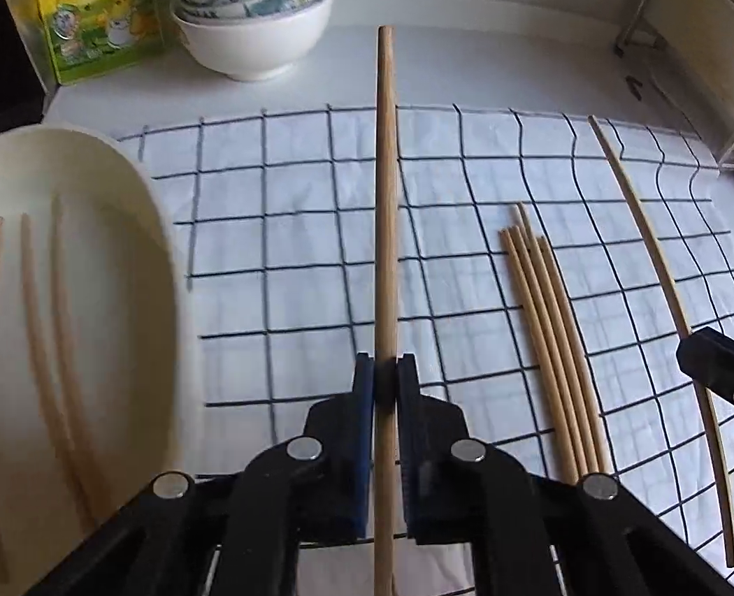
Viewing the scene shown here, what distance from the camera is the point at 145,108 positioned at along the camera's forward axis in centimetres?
31.0

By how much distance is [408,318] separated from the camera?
0.796ft

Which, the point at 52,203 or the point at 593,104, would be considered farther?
the point at 593,104

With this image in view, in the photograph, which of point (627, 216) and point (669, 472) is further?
point (627, 216)

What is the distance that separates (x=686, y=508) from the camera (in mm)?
195

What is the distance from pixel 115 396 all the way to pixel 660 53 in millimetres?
665

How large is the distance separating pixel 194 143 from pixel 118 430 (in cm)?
19.9

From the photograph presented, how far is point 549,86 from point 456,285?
0.26 m

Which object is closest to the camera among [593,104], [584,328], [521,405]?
[521,405]

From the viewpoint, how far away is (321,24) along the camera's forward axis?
0.28 m

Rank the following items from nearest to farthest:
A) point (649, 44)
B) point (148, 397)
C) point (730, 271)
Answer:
1. point (148, 397)
2. point (730, 271)
3. point (649, 44)

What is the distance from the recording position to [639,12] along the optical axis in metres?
0.35

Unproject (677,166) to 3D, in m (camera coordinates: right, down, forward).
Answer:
(0.276, -0.111, 0.294)

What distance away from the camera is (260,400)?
0.22 meters

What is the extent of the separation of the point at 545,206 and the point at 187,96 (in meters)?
0.31

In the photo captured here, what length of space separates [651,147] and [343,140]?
0.26 m

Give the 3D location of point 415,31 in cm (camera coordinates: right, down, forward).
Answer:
(4.9, -27.6, 38.1)

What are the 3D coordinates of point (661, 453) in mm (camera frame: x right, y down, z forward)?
(185, 105, 213)

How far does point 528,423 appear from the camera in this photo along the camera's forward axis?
221 mm

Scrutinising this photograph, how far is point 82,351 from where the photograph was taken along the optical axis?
193mm

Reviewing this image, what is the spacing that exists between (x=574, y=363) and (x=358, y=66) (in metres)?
0.30

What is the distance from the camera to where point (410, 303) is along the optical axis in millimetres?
246
